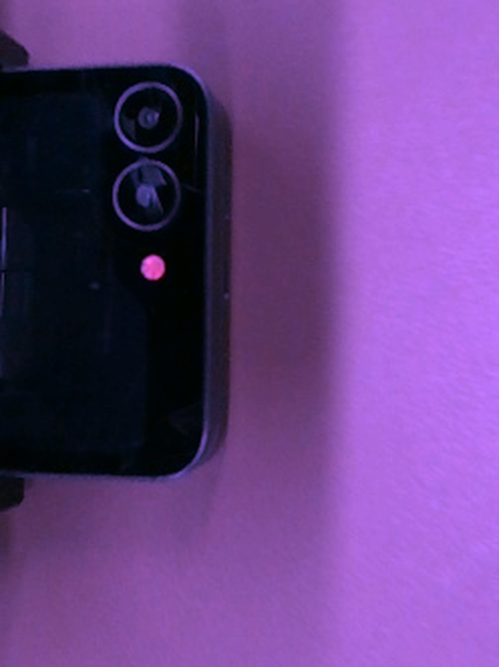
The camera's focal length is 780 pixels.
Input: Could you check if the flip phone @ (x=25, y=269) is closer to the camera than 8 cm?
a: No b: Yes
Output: a
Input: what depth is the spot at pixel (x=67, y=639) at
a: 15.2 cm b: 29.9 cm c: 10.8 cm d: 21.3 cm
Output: a
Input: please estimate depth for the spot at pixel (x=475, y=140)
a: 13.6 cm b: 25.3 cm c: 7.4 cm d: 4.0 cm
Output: a
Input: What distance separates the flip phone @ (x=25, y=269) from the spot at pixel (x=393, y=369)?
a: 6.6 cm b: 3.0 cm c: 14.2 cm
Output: a
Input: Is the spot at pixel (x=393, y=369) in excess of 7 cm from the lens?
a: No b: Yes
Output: b
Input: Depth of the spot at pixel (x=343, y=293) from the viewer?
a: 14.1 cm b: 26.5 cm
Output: a
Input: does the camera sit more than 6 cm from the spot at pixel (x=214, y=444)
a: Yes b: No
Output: a
